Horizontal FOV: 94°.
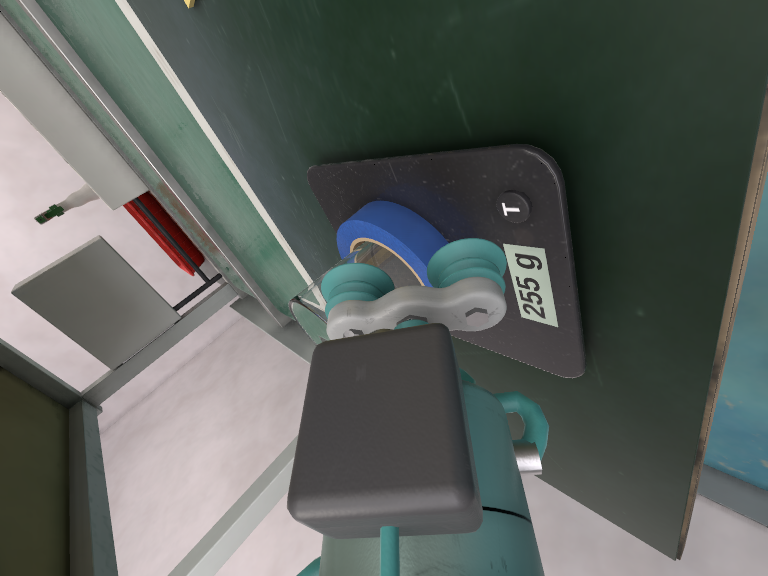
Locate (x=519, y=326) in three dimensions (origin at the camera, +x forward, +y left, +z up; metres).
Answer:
(0.244, -0.093, -0.026)

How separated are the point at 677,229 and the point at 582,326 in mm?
91

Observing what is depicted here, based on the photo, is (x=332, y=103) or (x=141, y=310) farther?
(x=141, y=310)

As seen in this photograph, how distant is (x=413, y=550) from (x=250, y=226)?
1.988 ft

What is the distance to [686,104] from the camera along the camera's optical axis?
12.4 centimetres

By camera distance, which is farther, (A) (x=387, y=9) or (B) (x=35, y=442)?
(B) (x=35, y=442)

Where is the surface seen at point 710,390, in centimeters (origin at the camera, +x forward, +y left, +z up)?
(20.0, -18.4, -5.8)

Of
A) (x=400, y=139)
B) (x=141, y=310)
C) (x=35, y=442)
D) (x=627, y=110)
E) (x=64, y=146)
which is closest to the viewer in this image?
(x=627, y=110)

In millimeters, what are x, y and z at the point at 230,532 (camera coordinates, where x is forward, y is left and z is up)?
(553, 239, -381)

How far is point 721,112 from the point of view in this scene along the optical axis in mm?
120

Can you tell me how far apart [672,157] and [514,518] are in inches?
5.66

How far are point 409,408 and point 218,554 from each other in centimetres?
67.2

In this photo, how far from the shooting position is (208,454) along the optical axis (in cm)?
244.3

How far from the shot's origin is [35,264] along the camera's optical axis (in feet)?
8.775

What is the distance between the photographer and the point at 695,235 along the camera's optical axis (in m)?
0.150

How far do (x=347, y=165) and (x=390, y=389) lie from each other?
0.714ft

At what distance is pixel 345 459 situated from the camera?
0.061 m

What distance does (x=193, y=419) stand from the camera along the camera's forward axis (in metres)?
2.799

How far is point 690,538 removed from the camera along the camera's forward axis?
122.2 cm

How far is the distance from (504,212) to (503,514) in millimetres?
143

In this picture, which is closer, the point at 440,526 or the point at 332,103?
the point at 440,526

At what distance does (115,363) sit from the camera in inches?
40.62

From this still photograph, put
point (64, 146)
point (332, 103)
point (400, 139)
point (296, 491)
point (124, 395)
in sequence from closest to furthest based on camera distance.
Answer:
point (296, 491), point (400, 139), point (332, 103), point (64, 146), point (124, 395)
